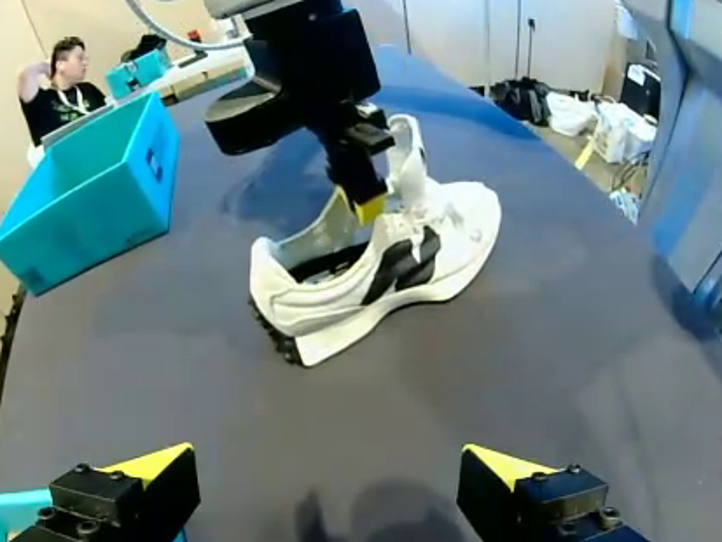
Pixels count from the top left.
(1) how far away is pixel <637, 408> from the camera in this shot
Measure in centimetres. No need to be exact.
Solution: Somewhere near 27 centimetres.
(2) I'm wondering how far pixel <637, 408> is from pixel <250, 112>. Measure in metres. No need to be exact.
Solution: Straight line: 0.41 metres.
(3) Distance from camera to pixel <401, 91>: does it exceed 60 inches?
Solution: no
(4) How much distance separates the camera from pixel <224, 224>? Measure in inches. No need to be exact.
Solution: It's 20 inches away.
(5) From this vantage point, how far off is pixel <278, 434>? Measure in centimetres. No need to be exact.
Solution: About 30 centimetres from the camera.
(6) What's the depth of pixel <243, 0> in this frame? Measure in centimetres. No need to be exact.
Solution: I'd say 15 centimetres.
